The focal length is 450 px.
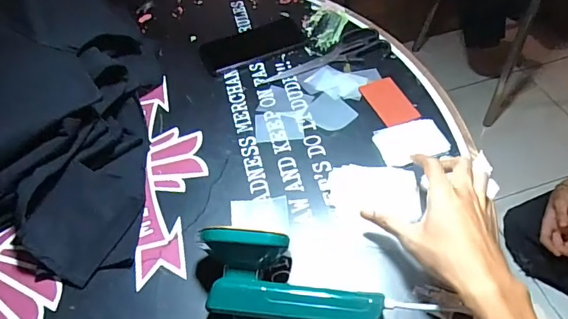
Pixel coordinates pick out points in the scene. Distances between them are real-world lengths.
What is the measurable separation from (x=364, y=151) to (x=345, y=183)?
5.6 centimetres

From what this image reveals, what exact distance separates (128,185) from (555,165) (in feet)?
3.910

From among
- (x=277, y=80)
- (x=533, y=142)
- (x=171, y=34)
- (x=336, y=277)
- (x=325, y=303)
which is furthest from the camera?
(x=533, y=142)

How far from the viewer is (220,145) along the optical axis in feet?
1.936

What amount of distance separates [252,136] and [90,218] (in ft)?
0.724

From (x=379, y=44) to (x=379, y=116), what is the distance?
0.457ft

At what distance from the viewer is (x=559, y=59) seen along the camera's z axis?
4.474 ft

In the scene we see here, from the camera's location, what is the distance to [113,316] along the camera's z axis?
1.505 ft

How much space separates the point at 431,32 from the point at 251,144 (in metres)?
1.042

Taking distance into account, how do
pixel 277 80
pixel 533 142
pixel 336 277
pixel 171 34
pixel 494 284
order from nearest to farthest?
pixel 494 284 < pixel 336 277 < pixel 277 80 < pixel 171 34 < pixel 533 142

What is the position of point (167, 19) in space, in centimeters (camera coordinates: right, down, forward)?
(-20.1, -24.1, 77.4)

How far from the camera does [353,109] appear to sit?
1.991 ft

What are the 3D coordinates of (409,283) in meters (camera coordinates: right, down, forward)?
(0.129, 0.128, 0.460)

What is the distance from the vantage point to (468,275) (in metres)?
0.368

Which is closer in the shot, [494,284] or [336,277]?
[494,284]

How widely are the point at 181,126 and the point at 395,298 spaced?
0.354 metres

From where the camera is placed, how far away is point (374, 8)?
142.3cm

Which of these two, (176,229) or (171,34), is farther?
(171,34)

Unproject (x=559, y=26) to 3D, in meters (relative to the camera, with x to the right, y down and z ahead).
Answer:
(0.905, -0.437, 1.471)

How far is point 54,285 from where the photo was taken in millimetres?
482

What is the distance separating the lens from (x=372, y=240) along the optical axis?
1.612ft

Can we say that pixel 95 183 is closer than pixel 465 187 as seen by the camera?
No

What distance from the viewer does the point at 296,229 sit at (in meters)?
0.504
